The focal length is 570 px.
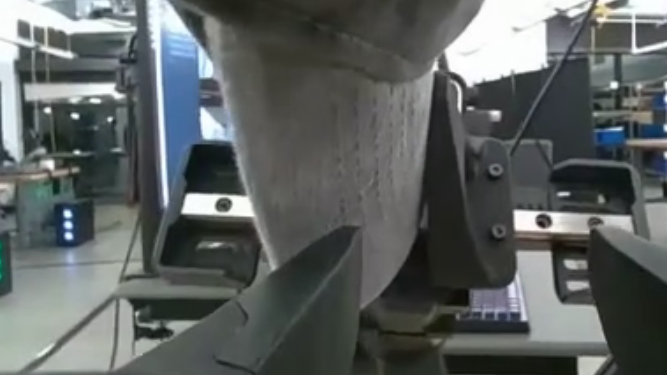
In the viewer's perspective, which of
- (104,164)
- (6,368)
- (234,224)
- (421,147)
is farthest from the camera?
(104,164)

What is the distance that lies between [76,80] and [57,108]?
0.30 meters

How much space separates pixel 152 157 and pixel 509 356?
1.982 feet

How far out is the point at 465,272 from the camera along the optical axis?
0.19 metres

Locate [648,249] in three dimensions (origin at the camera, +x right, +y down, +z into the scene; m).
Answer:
(0.050, 0.010, 0.086)

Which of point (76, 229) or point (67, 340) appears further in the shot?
point (76, 229)

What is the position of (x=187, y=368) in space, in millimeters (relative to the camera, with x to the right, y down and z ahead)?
(-14, 18, 62)

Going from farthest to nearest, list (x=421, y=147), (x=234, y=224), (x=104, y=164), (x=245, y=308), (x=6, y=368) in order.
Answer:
(x=104, y=164), (x=6, y=368), (x=234, y=224), (x=421, y=147), (x=245, y=308)

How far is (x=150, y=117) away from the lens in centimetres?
89.5

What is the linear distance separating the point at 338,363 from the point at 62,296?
483.0 centimetres

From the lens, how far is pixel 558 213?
0.727 feet

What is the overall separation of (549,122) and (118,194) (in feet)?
12.64

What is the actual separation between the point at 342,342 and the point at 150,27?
87.9 centimetres

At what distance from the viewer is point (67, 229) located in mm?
5428

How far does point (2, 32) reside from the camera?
196.35 inches

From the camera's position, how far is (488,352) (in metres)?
0.82

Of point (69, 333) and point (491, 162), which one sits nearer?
point (491, 162)

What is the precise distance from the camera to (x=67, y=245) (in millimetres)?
5450

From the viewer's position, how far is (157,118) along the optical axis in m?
0.90

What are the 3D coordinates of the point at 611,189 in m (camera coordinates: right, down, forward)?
(0.121, 0.001, 0.234)

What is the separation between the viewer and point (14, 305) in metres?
4.31

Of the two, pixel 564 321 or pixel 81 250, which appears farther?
pixel 81 250

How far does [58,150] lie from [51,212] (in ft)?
1.83
